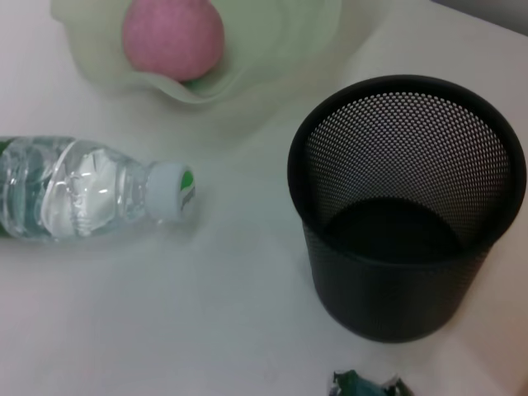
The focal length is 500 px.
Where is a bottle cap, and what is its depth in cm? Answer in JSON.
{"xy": [169, 190], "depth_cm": 26.3}
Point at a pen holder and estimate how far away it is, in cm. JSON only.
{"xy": [404, 207], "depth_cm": 27.6}
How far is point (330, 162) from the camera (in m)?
0.229
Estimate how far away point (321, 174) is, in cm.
22.9
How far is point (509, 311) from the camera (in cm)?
24.6
